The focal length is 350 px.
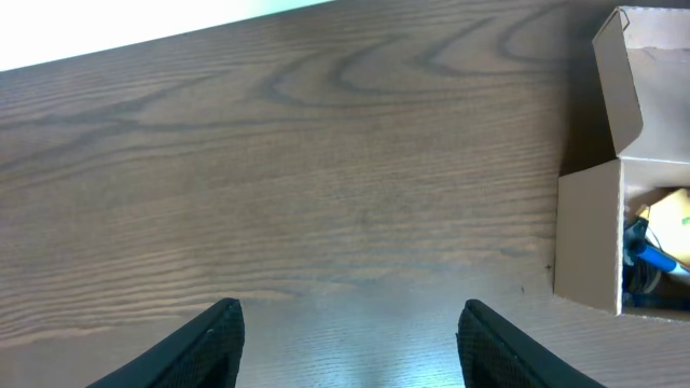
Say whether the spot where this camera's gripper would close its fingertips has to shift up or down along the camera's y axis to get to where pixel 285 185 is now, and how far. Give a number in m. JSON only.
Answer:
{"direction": "up", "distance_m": 0.044}

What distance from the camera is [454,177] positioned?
0.408 metres

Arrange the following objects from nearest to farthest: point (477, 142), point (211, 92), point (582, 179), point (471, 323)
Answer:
point (471, 323)
point (582, 179)
point (477, 142)
point (211, 92)

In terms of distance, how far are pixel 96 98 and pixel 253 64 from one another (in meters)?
0.211

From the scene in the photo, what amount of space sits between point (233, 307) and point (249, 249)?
33.9 cm

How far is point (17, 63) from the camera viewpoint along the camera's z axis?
0.453 metres

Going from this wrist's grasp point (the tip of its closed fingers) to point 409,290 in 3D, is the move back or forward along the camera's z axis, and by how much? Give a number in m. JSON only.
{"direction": "forward", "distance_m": 0.302}

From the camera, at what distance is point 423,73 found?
0.424 metres

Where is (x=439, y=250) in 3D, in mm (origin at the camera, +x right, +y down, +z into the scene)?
(105, 64, 400)

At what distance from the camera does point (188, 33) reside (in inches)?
17.73

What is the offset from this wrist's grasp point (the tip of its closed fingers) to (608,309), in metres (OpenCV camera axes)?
(0.227, 0.066, 0.205)

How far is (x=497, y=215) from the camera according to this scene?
1.314 feet

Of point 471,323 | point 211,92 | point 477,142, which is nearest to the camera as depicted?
point 471,323

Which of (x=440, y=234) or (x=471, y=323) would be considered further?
(x=440, y=234)

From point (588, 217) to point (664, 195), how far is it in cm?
11.8

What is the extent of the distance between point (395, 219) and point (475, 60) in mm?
216

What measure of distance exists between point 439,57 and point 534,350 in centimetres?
41.7

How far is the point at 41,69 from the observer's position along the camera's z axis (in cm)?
45.8

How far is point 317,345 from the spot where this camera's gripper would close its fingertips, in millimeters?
333

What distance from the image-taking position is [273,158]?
0.425 metres

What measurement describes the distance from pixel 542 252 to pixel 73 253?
1.834ft

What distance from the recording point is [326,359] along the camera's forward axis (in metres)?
0.395

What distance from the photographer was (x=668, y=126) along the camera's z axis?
1.058 ft

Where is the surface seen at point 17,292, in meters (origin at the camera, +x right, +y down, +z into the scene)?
(-0.405, 0.120, 0.426)

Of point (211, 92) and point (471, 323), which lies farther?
point (211, 92)

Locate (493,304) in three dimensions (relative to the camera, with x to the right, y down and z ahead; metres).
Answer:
(0.163, 0.123, 0.390)

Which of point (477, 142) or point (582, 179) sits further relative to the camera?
point (477, 142)
